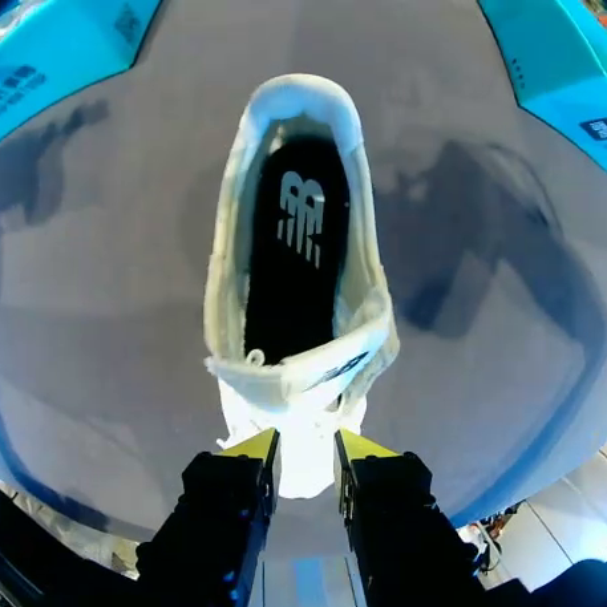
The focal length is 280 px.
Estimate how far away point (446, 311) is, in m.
0.231
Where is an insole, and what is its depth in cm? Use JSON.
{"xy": [300, 222], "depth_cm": 16.1}
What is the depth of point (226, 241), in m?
0.119
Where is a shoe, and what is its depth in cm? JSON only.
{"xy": [274, 231], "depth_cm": 16.6}
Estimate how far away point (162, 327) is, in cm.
21.2
